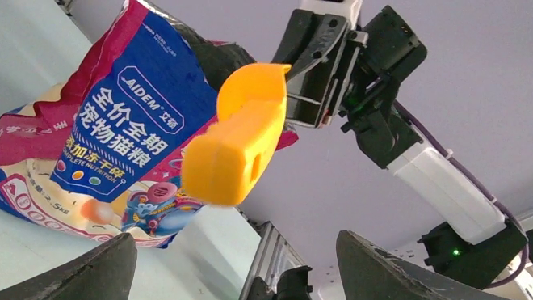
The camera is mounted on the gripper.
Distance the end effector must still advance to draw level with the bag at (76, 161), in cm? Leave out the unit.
16.2
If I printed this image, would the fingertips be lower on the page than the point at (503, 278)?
no
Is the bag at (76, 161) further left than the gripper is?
yes
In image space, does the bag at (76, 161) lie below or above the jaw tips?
above
